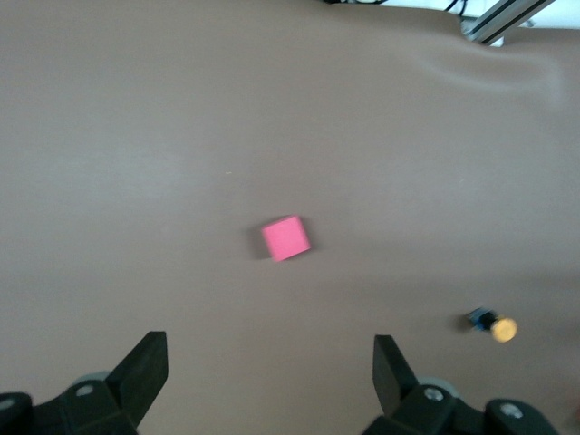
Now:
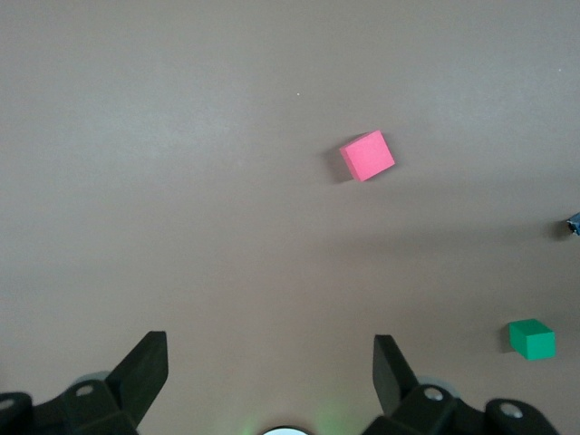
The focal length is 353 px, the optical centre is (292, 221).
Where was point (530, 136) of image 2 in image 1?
[436, 234]
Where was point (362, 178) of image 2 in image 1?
[279, 258]
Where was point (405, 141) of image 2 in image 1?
[324, 227]
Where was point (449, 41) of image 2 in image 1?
[368, 144]
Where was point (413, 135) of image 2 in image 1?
[331, 222]
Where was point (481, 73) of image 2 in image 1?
[395, 175]
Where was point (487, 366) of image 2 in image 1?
out of view
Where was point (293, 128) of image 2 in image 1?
[219, 203]
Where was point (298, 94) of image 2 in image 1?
[227, 173]
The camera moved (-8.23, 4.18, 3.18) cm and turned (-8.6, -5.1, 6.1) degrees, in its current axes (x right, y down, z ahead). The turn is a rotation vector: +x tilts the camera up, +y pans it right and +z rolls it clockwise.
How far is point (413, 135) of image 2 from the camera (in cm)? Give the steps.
Same point in image 1: (331, 222)
Lens distortion: small
Without the rotation = (331, 222) rotated by (8.6, 5.1, -6.1) degrees = (361, 162)
Disparity in x = 361 - 413 = -52 px
Pixels from centre = 361 - 292 = 69 px
Depth = (focal length * move right - pixels from centre * move ahead) / disparity = (353 * (-8.23) - 69 * 3.18) / (-52) = (-2905.19 - 219.42) / (-52) = -3124.61 / (-52) = 60.1 cm
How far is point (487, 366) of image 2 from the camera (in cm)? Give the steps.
Same point in image 1: out of view, so can't triangulate
Depth ~ 67.8 cm
